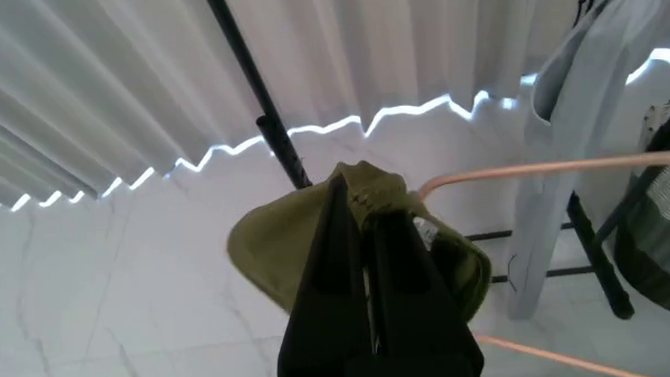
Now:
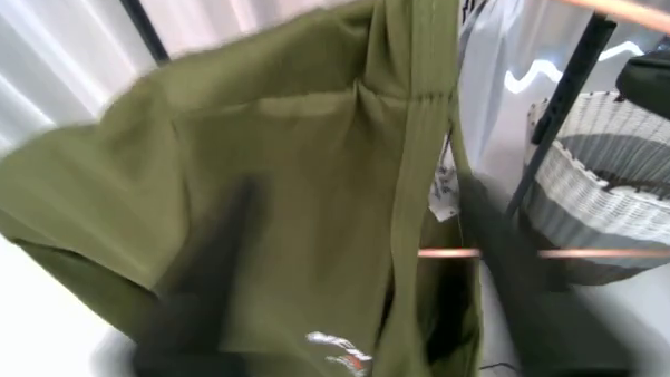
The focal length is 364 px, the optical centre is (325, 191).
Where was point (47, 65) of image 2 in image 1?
[143, 60]
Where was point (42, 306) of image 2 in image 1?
[133, 277]
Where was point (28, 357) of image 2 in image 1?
[121, 321]
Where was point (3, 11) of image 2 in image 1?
[110, 13]
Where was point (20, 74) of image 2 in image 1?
[121, 68]
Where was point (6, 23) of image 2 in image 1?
[112, 24]
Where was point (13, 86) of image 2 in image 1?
[115, 79]
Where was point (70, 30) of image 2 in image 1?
[163, 27]
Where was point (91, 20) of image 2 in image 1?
[182, 17]
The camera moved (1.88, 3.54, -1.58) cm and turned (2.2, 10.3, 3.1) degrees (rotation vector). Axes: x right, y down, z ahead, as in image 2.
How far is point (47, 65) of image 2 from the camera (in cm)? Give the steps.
Same point in image 1: (143, 60)
Lens distortion: small
With the camera's turn undone = (143, 60) rotated by (-2.2, -10.3, -3.1) degrees = (48, 74)
Shift in y = 74 - 65 = 9 px, too small to triangulate
Depth ~ 116.3 cm
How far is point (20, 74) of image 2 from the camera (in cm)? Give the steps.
Same point in image 1: (121, 68)
Lens distortion: small
With the camera's turn undone = (121, 68) rotated by (-2.2, -10.3, -3.1) degrees = (21, 83)
Shift in y = 83 - 74 = 9 px, too small to triangulate
Depth ~ 114.3 cm
